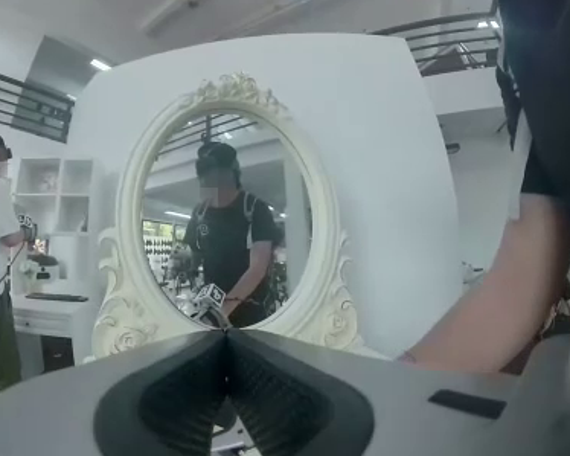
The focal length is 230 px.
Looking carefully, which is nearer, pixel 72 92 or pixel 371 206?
pixel 371 206

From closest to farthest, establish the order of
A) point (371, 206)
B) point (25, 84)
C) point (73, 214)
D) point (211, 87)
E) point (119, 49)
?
point (211, 87) → point (371, 206) → point (73, 214) → point (25, 84) → point (119, 49)

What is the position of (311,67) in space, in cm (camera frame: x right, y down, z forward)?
(18.8, -85.6, 112.3)

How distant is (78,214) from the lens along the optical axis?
1.453 meters

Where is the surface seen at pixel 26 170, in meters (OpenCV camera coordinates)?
(-2.422, -0.571, 1.254)

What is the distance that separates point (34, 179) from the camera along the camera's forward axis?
1.335 metres

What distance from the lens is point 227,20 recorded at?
12.207ft

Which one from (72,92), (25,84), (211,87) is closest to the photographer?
(211,87)

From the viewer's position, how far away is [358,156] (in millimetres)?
1004

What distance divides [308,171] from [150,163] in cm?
44.2

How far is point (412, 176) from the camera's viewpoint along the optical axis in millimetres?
933

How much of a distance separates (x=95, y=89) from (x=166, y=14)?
269.1 cm

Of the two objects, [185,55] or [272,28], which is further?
[272,28]

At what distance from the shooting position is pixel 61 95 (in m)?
2.463

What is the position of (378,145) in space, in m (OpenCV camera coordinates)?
(0.417, -0.347, 0.982)

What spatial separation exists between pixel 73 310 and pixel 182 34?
568.9 cm

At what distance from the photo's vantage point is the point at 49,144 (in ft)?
7.633

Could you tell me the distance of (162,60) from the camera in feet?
5.534

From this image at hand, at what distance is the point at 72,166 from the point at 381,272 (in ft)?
7.995

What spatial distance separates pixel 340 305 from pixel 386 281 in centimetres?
36.6

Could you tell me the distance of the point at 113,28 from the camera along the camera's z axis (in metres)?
2.921

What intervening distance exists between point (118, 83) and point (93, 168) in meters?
1.409

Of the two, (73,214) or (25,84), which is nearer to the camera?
(73,214)
